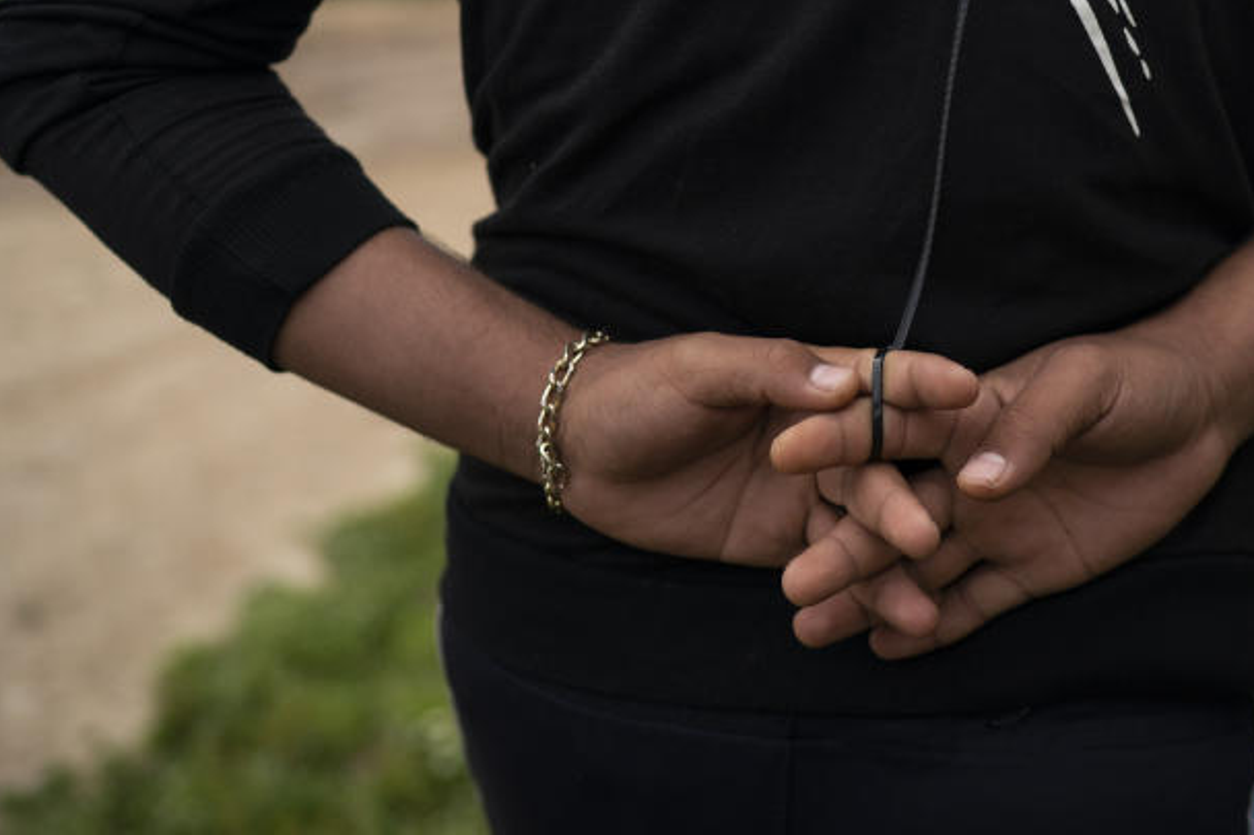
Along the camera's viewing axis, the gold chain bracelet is 1065 mm out.
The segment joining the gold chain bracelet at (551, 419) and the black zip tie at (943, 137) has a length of 194 mm.
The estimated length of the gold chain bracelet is 72 mm.
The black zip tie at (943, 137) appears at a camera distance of 1044 mm.
